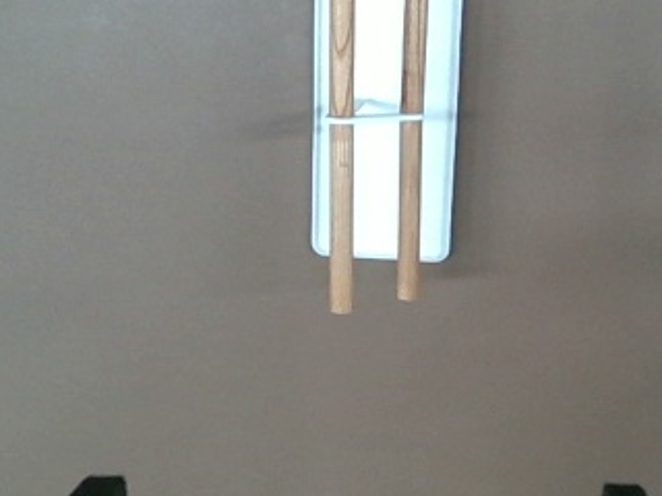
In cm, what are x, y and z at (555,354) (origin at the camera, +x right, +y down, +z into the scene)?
(17.8, 8.4, 62.2)

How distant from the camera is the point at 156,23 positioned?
60.1 centimetres

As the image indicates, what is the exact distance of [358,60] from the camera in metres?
0.536

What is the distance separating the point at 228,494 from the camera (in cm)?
69.9

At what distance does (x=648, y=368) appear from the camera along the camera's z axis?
61.4 centimetres

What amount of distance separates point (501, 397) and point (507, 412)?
0.045ft

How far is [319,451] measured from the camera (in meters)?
0.676

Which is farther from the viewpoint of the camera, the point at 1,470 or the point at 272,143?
the point at 1,470

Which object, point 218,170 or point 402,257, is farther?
point 218,170

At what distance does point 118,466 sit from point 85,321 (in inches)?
5.17

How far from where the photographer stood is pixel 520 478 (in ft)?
2.151

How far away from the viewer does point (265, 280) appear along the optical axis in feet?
2.106

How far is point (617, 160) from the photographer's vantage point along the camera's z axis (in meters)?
0.575

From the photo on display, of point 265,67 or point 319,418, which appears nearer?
point 265,67

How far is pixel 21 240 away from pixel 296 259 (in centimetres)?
22.1

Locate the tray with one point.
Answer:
[439, 91]

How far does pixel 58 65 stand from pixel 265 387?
29.7cm

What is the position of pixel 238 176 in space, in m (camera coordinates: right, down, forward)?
(-0.069, -0.055, 0.623)
